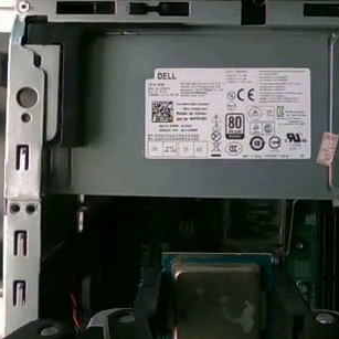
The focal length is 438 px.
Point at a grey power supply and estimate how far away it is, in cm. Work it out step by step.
Location: (199, 127)
Edge pixels: (206, 197), (208, 31)
Span in the image = sqrt((208 - 206)^2 + (197 - 31)^2) = 166 px
Real span ≈ 7.8 cm
Distance from the camera = focal length * real span / span in the image = 438 * 7.8 / 166 = 20.6 cm
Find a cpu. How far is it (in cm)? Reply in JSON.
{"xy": [215, 307], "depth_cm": 14.7}
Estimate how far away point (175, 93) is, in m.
0.206
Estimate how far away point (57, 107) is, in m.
0.195
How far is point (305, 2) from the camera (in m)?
0.196
